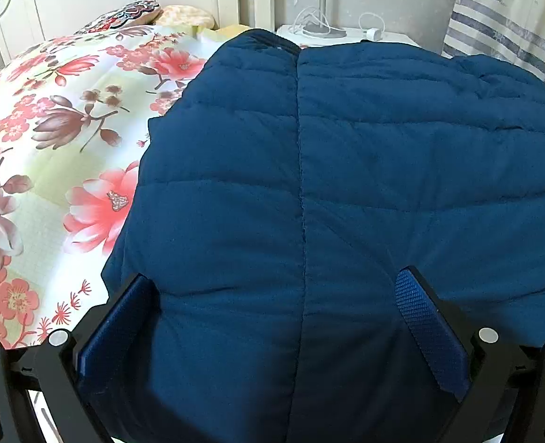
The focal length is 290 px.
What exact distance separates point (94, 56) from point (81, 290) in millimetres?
270

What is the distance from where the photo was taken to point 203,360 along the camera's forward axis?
0.303 feet

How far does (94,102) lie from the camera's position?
216 millimetres

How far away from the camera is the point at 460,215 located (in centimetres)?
11.5

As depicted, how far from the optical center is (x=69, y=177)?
0.174 metres

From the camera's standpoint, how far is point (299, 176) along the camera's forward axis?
12.7 centimetres

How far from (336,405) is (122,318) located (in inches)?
3.04

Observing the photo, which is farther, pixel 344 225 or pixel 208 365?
pixel 344 225

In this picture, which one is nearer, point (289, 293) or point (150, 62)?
point (289, 293)

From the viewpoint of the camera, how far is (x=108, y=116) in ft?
0.710

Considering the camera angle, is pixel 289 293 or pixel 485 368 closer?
pixel 485 368

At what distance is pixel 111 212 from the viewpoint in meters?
0.174

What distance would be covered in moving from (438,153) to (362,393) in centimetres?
11.7

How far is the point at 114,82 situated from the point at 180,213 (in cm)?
22.1

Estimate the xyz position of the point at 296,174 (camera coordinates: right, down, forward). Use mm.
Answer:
(11, -21, 127)

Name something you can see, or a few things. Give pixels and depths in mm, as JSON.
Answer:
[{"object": "dark blue quilted jacket", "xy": [366, 177], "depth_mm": 127}, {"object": "white nightstand", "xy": [342, 36], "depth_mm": 801}]

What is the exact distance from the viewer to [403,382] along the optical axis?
0.084 m

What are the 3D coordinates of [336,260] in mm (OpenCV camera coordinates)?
(24, 15, 109)
